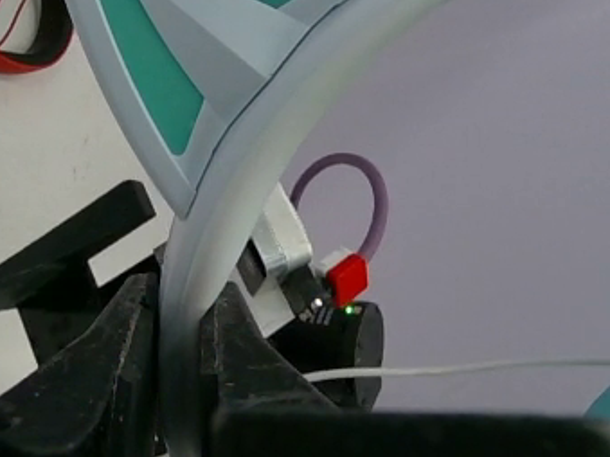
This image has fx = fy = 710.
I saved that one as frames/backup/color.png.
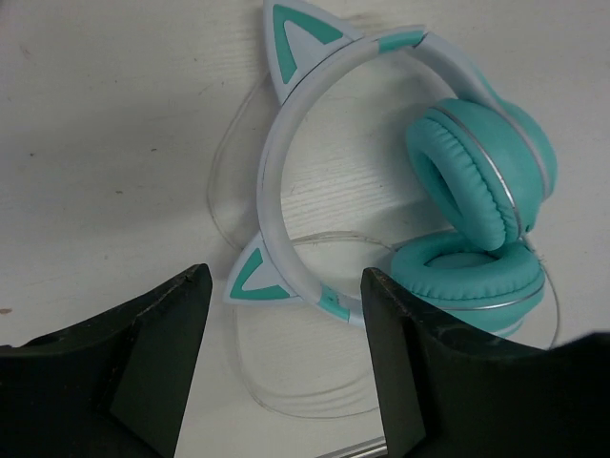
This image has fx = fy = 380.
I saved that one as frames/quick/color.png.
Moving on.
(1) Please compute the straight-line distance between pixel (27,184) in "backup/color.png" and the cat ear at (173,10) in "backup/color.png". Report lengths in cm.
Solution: 58.7 centimetres
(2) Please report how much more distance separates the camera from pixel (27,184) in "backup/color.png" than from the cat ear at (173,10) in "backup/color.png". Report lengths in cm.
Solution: 53.5 centimetres
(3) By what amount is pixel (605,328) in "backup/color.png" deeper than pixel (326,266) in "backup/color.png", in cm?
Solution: 43.6 centimetres
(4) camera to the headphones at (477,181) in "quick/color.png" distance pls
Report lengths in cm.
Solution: 18.6 centimetres
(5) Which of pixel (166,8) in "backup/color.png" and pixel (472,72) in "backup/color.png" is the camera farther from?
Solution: pixel (472,72) in "backup/color.png"
